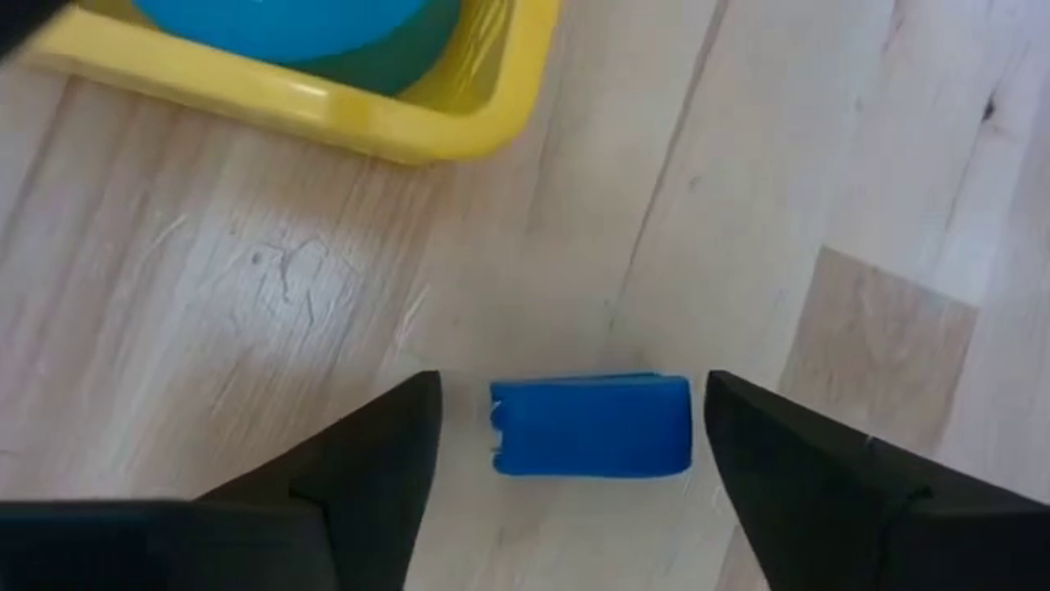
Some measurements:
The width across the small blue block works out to 0.7 inches.
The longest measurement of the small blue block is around 1.4 inches.
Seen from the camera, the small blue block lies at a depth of 3.8 inches.
